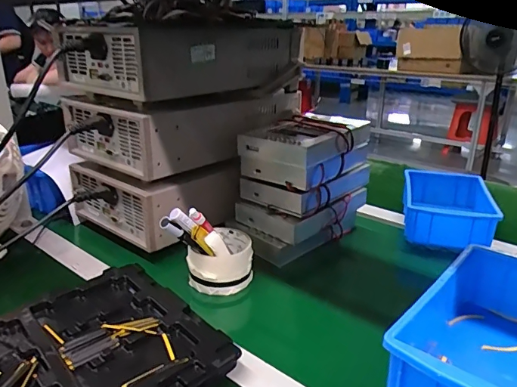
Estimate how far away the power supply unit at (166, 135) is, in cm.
71.6
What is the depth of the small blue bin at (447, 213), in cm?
73.8
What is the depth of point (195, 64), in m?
0.63
